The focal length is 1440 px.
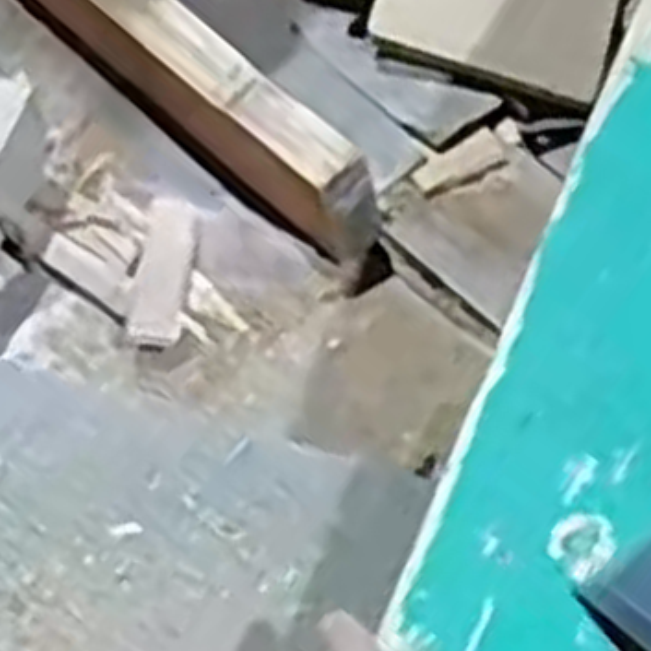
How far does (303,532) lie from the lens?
0.498 m

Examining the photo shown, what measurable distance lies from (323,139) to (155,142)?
119 millimetres

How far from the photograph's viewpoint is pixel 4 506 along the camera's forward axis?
19.82 inches

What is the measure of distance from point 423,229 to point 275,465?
0.209 metres

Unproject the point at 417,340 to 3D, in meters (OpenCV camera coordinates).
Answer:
(0.042, 0.007, 0.656)

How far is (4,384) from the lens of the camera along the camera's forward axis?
53.5cm

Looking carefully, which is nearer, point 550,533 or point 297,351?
point 550,533

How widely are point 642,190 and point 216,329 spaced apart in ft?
0.760

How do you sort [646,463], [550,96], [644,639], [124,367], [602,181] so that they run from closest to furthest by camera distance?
1. [644,639]
2. [646,463]
3. [602,181]
4. [124,367]
5. [550,96]

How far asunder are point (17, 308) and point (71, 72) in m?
0.148

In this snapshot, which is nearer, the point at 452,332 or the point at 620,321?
the point at 620,321

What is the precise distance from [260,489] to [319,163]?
0.181 metres

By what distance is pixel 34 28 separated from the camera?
0.771 m

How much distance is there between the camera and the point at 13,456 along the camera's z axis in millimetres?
515

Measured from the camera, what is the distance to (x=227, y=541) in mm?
495

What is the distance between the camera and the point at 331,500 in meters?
0.505

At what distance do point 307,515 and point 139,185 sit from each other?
253mm

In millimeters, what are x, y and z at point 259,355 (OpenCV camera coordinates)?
(-30, 13, 646)

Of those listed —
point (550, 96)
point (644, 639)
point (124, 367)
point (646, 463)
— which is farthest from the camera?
point (550, 96)

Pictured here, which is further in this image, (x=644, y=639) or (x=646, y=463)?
(x=646, y=463)

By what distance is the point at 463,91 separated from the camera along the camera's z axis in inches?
28.61

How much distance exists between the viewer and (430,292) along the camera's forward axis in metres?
0.673

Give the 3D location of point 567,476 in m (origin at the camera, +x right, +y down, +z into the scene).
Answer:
(0.073, 0.046, 0.434)
